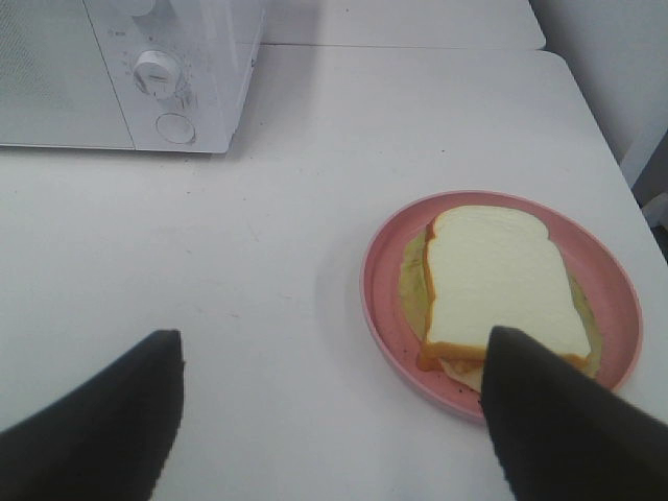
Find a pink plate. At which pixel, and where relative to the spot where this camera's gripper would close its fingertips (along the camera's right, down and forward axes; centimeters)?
(616, 283), offset (21.8, 1.0, 28.6)

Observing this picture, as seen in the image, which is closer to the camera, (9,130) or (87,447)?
(87,447)

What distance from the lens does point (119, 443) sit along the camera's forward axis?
0.087m

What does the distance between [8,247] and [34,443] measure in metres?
0.461

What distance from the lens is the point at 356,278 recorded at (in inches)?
17.32

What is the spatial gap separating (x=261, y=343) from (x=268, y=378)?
0.096 ft

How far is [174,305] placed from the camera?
0.422m

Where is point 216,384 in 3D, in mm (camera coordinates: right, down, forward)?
(-85, 111, 377)

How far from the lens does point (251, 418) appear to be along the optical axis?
0.361 metres

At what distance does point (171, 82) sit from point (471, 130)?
317 millimetres

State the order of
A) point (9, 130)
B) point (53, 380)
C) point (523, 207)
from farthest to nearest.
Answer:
1. point (9, 130)
2. point (523, 207)
3. point (53, 380)

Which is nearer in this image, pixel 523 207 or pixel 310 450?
pixel 310 450

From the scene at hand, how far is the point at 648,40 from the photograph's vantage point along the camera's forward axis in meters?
0.537

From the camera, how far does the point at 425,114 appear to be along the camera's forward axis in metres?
0.595

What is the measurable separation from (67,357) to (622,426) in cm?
40.3

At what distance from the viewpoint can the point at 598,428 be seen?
77 millimetres

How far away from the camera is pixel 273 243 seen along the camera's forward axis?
1.525 ft

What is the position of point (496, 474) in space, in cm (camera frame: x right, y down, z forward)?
(10.3, 15.6, 33.6)
